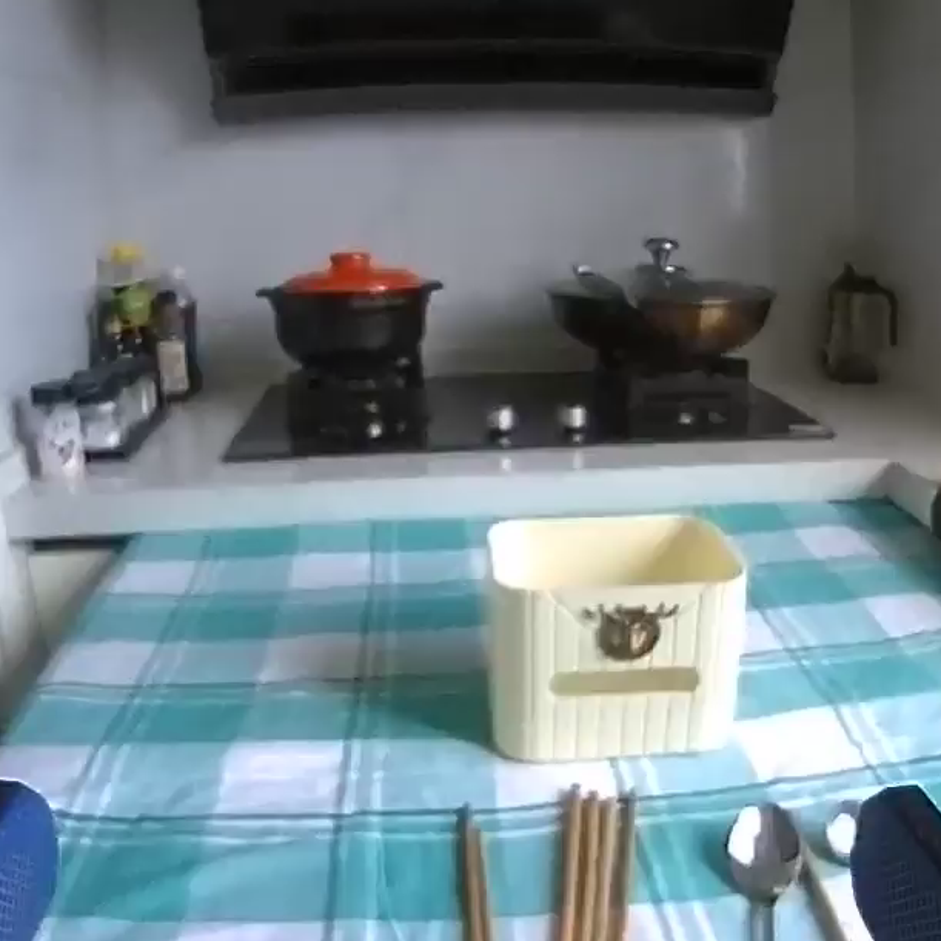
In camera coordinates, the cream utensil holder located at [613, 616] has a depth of 57.5 cm.
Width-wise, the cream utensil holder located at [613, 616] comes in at 16.3 cm.
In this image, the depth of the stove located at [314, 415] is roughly 122.6 cm.
